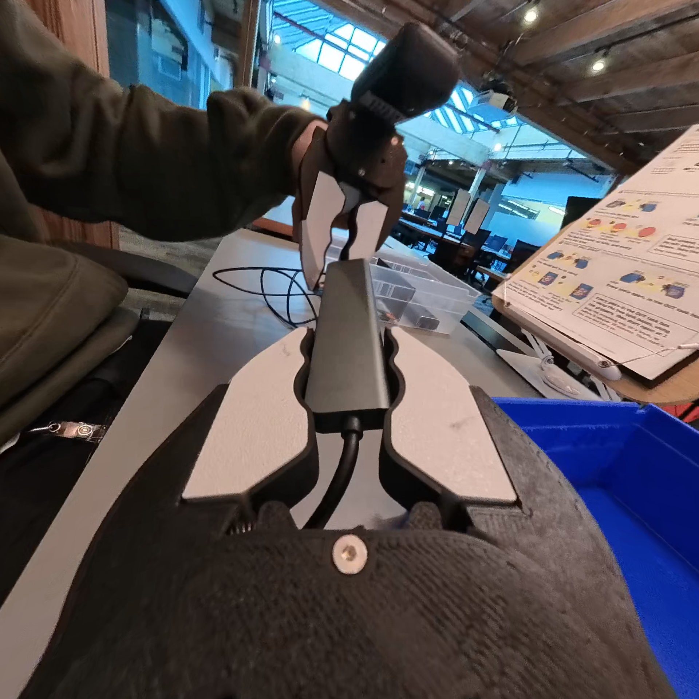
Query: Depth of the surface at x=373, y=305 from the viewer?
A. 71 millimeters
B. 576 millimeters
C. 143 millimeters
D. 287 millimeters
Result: C. 143 millimeters
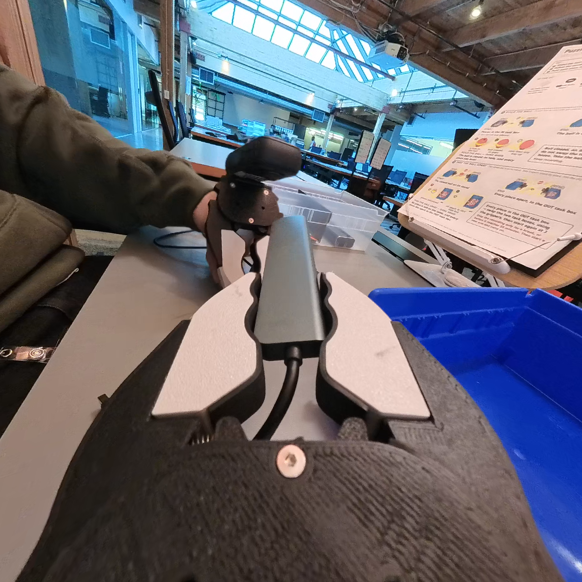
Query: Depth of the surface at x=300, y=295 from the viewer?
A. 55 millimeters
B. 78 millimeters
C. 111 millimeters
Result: C. 111 millimeters
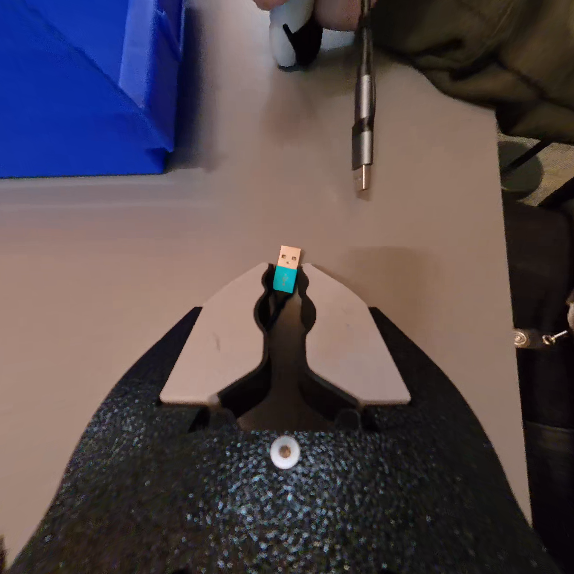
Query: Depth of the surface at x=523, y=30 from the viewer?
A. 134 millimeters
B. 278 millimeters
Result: A. 134 millimeters
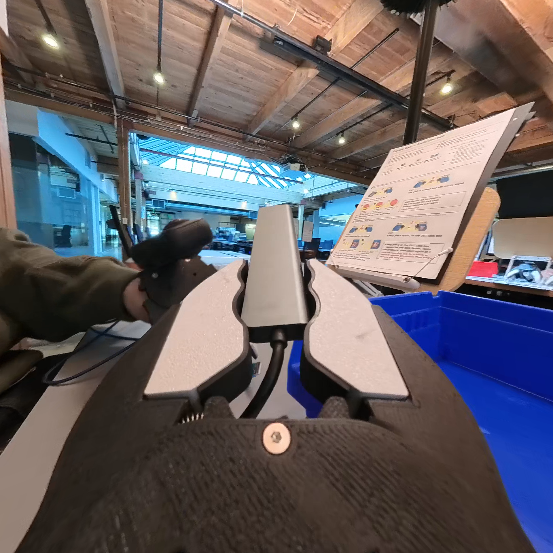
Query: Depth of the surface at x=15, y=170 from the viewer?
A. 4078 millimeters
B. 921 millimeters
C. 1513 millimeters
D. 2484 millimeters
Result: A. 4078 millimeters
